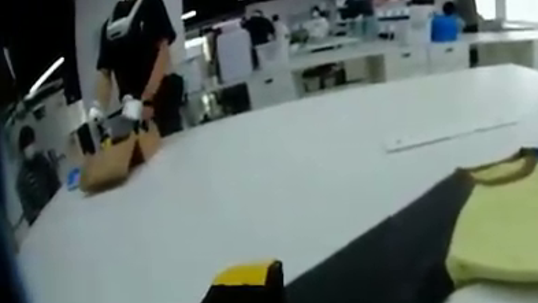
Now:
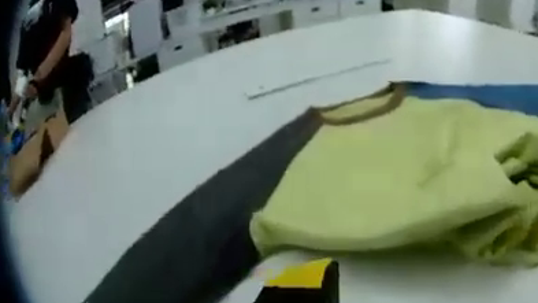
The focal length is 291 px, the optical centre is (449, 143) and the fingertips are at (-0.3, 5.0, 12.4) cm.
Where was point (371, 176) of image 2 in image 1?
[530, 228]
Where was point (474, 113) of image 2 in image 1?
out of view
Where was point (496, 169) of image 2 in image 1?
out of view
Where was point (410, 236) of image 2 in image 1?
out of view
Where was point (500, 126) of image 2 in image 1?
out of view
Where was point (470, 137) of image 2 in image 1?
out of view
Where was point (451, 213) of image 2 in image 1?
out of view
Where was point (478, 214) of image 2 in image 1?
out of view
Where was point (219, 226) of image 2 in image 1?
[415, 262]
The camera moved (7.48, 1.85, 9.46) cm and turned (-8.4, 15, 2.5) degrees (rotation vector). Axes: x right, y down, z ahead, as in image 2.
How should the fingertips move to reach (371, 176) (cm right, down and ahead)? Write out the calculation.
Same point in image 1: (530, 228)
Lens distortion: too large to triangulate
Depth by eye ~ 23.2 cm
Right of the camera = (x - centre x) * depth / focal length = (371 - 449) * 23.2 / 291 = -6.2 cm
Down from the camera = (y - centre y) * depth / focal length = (176 - 143) * 23.2 / 291 = 2.6 cm
Offset = (right, down, depth) - fingertips = (-6.2, 2.6, 23.2) - (-0.3, 5.0, 12.4) = (-5.9, -2.4, 10.8) cm
Would closing now pinch that exact spot? no
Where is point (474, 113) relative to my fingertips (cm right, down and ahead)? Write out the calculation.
Same point in image 1: out of view, so can't triangulate
Depth by eye ~ 33.0 cm
Right of the camera = (x - centre x) * depth / focal length = (474 - 449) * 33.0 / 291 = 2.8 cm
Down from the camera = (y - centre y) * depth / focal length = (113 - 143) * 33.0 / 291 = -3.4 cm
Offset = (right, down, depth) - fingertips = (2.8, -3.4, 33.0) - (-0.3, 5.0, 12.4) = (3.1, -8.4, 20.6) cm
Would closing now pinch that exact spot? no
